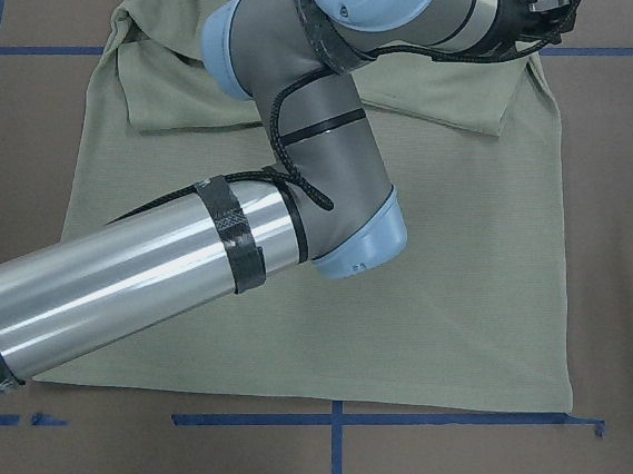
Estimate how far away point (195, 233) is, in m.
0.513
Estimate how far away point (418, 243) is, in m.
0.821
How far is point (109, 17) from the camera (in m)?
0.907
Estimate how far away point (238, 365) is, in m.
0.769
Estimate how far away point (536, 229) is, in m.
0.823
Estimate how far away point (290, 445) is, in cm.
74.9
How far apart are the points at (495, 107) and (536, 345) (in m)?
0.262
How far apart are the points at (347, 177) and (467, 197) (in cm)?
31.1
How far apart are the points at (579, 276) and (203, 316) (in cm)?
38.9
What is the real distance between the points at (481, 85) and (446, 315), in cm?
26.3
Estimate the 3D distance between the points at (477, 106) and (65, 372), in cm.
51.0
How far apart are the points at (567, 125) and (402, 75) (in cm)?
19.3
